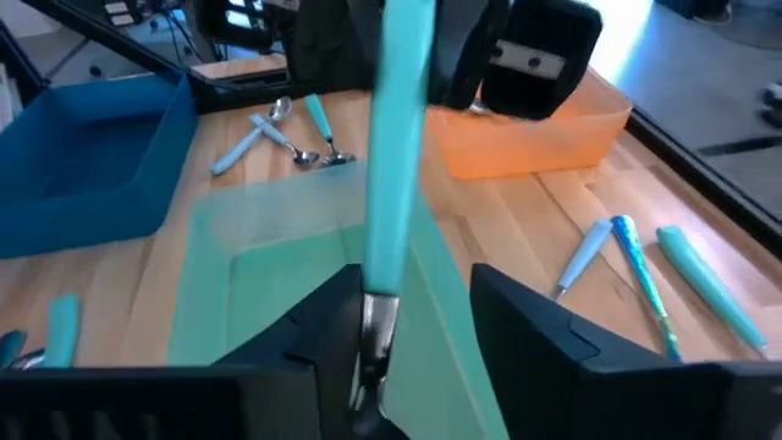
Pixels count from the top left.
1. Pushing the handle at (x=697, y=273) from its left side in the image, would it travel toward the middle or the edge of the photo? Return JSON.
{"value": "the edge"}
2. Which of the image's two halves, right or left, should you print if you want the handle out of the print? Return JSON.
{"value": "left"}
